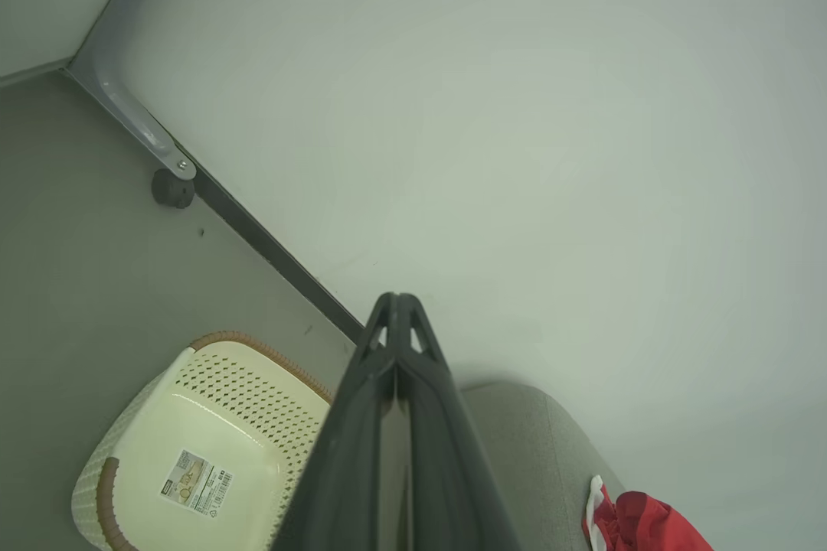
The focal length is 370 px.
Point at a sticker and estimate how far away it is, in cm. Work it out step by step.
Position in the image: (197, 484)
Opposite edges: (171, 472), (224, 496)
Size in the image = √((224 − 171)² + (496 − 472)²) = 58 px
Real size ≈ 7.9 cm
Distance from the camera = focal length × real size ÷ size in the image = 370 × 7.9 ÷ 58 = 50.4 cm
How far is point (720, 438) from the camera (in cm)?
86.2
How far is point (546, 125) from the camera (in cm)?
50.4
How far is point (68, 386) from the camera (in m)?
0.400
